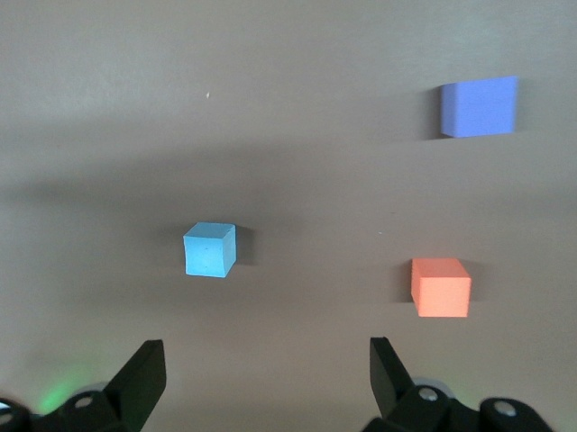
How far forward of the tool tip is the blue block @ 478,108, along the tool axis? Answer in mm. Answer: 233 mm or so.
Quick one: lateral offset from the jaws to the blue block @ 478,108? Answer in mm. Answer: My estimate is 218 mm to the right.
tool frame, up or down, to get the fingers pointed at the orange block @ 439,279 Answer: In the tool frame, the vertical direction toward the orange block @ 439,279 is down.
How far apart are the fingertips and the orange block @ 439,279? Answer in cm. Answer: The fingertips are 35.9 cm from the orange block @ 439,279.
